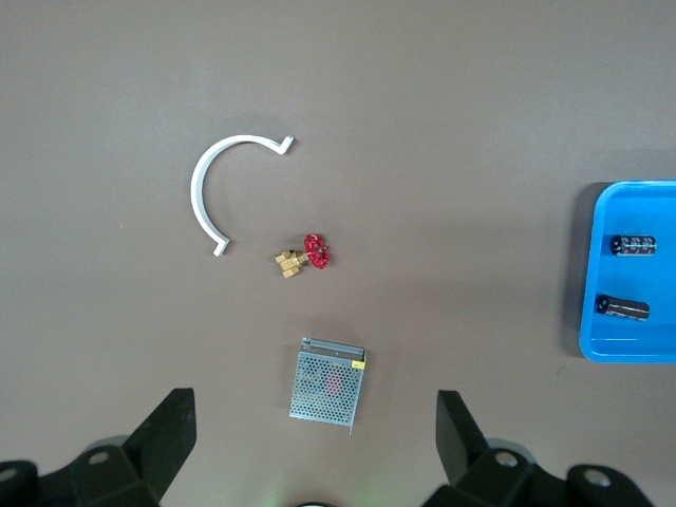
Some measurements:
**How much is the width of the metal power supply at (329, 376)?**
Around 100 mm.

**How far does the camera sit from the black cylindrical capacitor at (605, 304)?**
Around 589 mm.

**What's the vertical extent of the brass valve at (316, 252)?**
Around 44 mm.

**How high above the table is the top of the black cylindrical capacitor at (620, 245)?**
Around 35 mm.

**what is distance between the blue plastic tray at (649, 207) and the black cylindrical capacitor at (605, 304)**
Around 150 mm.

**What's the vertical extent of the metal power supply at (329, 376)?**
Around 37 mm.

